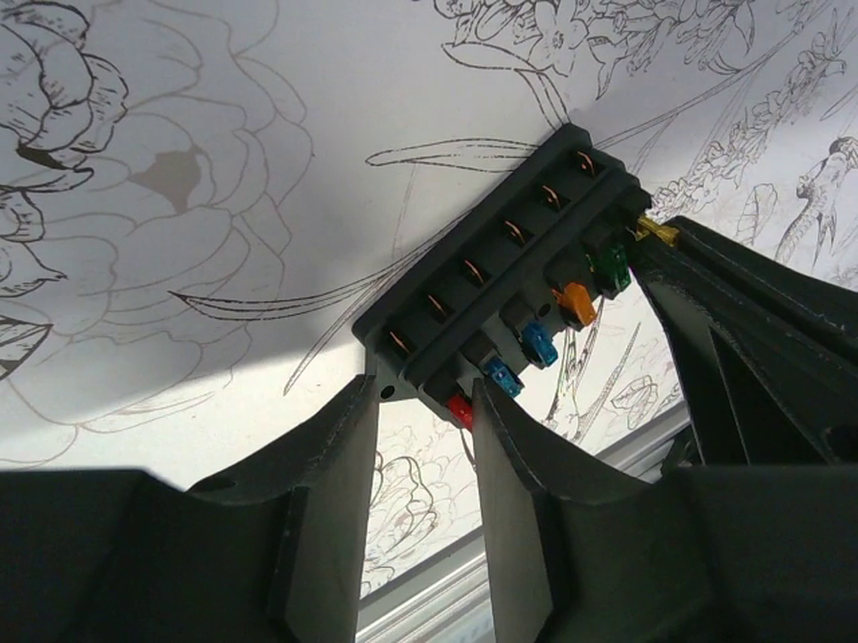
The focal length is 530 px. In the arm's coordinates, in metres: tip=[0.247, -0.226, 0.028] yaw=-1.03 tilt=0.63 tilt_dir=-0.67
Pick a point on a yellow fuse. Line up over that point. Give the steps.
Yellow fuse: pixel (573, 298)
Going straight down, the gripper lands at: (406, 384)
Error right in the image ~ 0.053 m
Error up in the image ~ 0.016 m
Image right, in the arm's axes = (cos(yaw), sin(yaw)) = (cos(-1.03), sin(-1.03)) = (0.515, -0.857)
Image up, in the arm's axes = (-sin(yaw), cos(yaw)) = (0.857, 0.515)
Move = error right * image right + error up * image up = 0.053 * (0.515, -0.857) + 0.016 * (0.857, 0.515) = (0.041, -0.037) m
Goal = tip + move = (0.247, -0.226) + (0.041, -0.037) = (0.288, -0.263) m
Distance to move = sqrt(0.041**2 + (-0.037)**2) = 0.055 m
Already lined up (within 0.02 m)? 0.055 >= 0.02, so no
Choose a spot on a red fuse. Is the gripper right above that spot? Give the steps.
Red fuse: pixel (460, 407)
Going straight down, the gripper lands at: (406, 384)
Error right in the image ~ 0.013 m
Error up in the image ~ -0.009 m
Image right, in the arm's axes = (cos(yaw), sin(yaw)) = (cos(-1.03), sin(-1.03)) = (0.515, -0.857)
Image up, in the arm's axes = (-sin(yaw), cos(yaw)) = (0.857, 0.515)
Move = error right * image right + error up * image up = 0.013 * (0.515, -0.857) + (-0.009) * (0.857, 0.515) = (-0.001, -0.016) m
Goal = tip + move = (0.247, -0.226) + (-0.001, -0.016) = (0.246, -0.242) m
Distance to move = sqrt((-0.001)**2 + (-0.016)**2) = 0.016 m
Lined up (within 0.02 m)? 0.016 < 0.02, so yes
